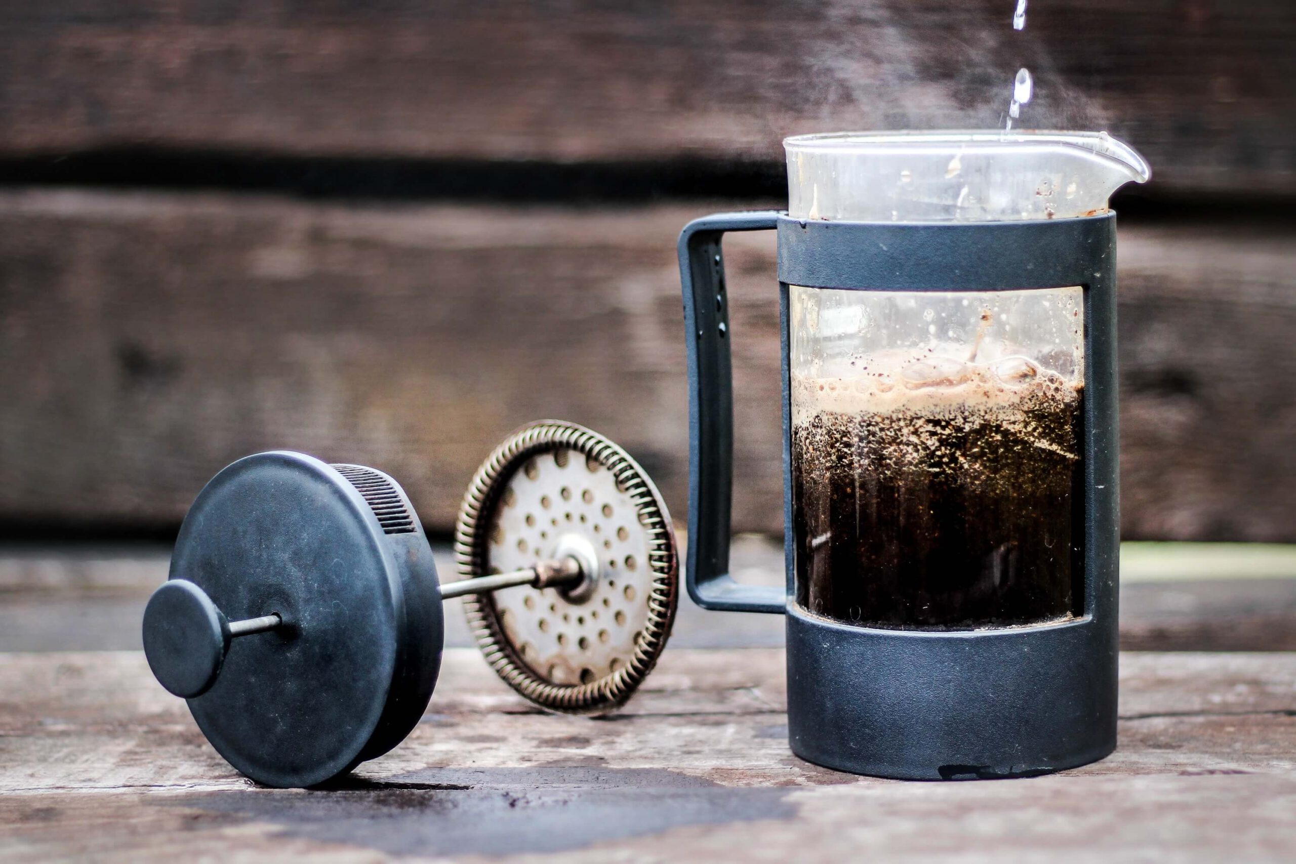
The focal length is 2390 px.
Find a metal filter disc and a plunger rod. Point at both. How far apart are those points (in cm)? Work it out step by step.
Metal filter disc: at (587, 527), depth ~ 74.7 cm
Plunger rod: at (519, 578), depth ~ 73.6 cm
Offset in the image plane ~ 2.6 cm
Depth offset = 74.7 - 73.6 = 1.1 cm
Total distance = sqrt(offset in the image plane**2 + depth offset**2) = sqrt(2.6**2 + 1.1**2) = 2.8 cm
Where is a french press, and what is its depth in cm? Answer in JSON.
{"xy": [933, 448], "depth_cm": 66.1}
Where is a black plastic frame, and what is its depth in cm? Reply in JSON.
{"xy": [920, 670], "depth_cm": 66.4}
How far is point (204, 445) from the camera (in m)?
0.905
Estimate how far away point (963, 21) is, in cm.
84.3
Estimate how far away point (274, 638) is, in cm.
66.2
